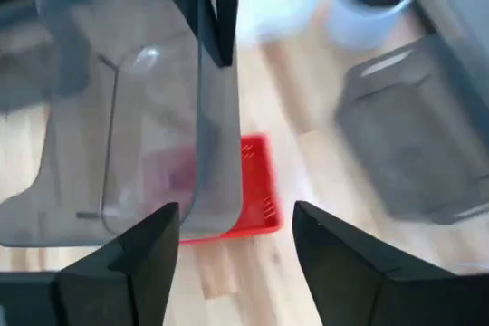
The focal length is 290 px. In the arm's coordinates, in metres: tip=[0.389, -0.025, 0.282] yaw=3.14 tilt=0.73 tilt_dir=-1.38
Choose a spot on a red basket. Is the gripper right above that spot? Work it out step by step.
Red basket: pixel (261, 216)
Spot straight below the gripper: (254, 255)
Offset right in the image ≈ 0.011 m
Offset up in the image ≈ 0.048 m
Image right, in the arm's axes = (cos(yaw), sin(yaw)) = (cos(3.14), sin(3.14)) = (-1.000, 0.002)
Image up, in the arm's axes = (-sin(yaw), cos(yaw)) = (-0.002, -1.000)
Move = offset right * image right + offset up * image up = 0.011 * (-1.000, 0.002) + 0.048 * (-0.002, -1.000) = (-0.011, -0.048) m
Goal = tip + move = (0.389, -0.025) + (-0.011, -0.048) = (0.378, -0.073) m
Distance to move = sqrt((-0.011)^2 + (-0.048)^2) = 0.049 m
Lined up (within 0.02 m)? 0.049 >= 0.02, so no
